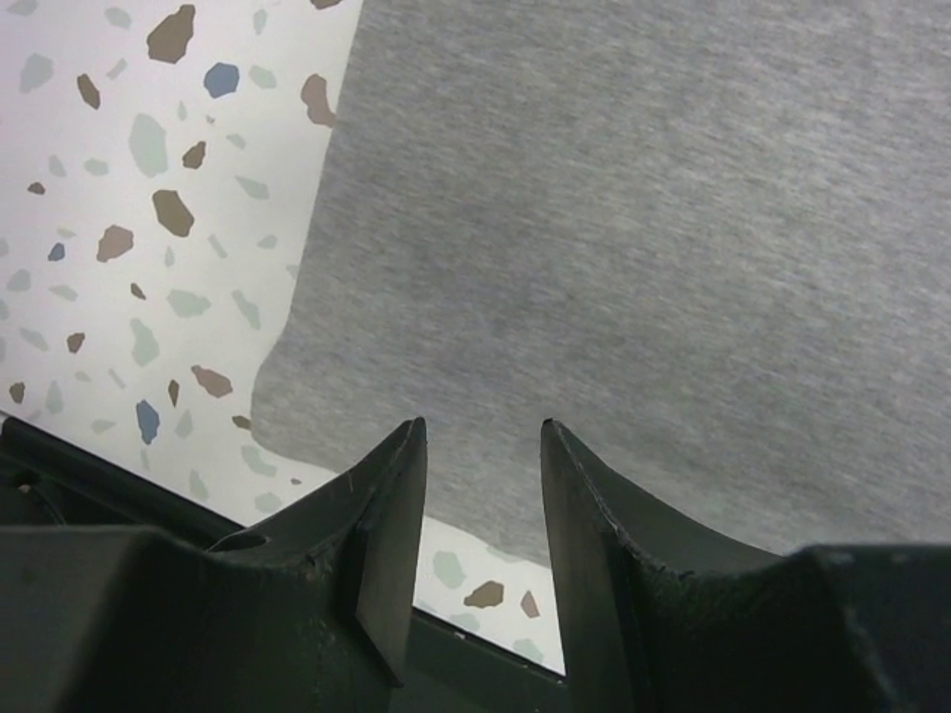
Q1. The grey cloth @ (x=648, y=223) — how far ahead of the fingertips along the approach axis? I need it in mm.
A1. 86

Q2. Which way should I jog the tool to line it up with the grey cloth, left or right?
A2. right

